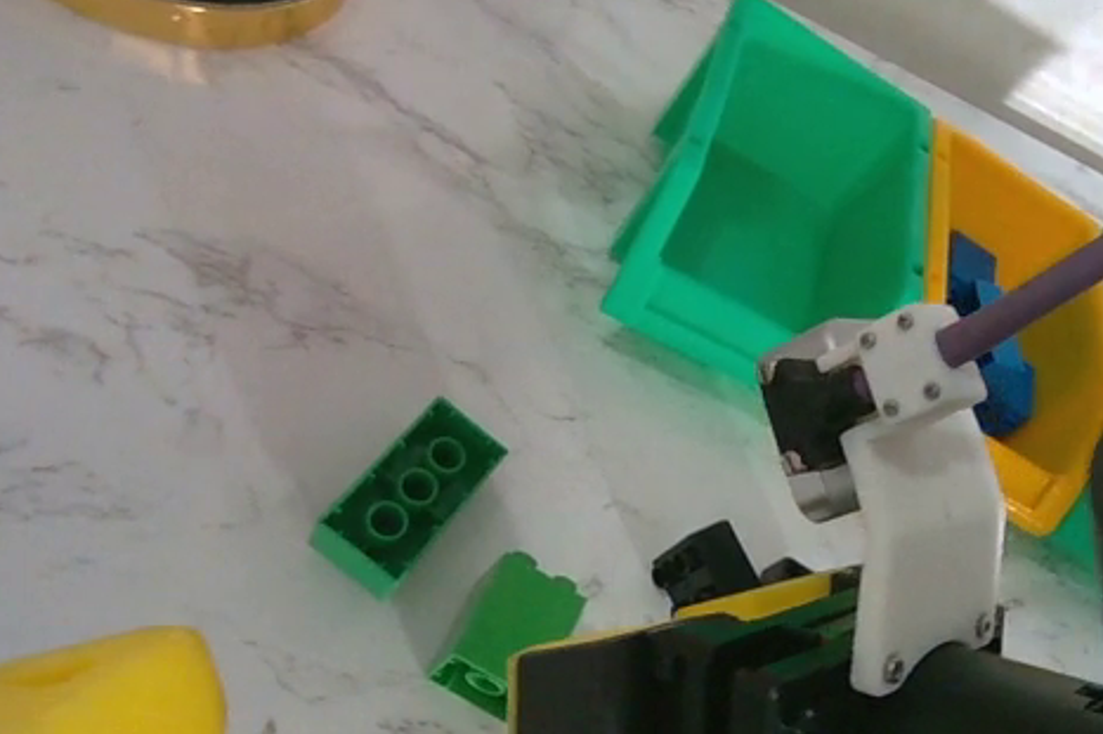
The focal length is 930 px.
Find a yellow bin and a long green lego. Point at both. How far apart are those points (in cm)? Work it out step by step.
Yellow bin: pixel (986, 199), depth ≈ 50.1 cm
Long green lego: pixel (412, 492), depth ≈ 31.2 cm
Offset across the image ≈ 29.3 cm
Depth offset = 50.1 - 31.2 = 18.9 cm
Distance = √(offset across the image² + depth offset²) = √(29.3² + 18.9²) = 34.9 cm
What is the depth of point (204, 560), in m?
0.283
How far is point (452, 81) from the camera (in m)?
0.432
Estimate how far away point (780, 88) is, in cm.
47.0
